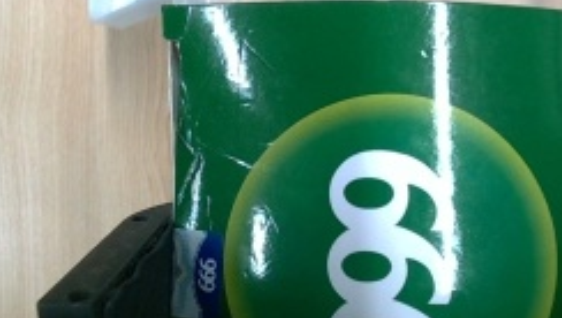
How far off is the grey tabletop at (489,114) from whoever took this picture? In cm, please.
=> Not in view.
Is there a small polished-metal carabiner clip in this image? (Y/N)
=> N.
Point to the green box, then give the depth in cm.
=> (385,233), 7.3 cm
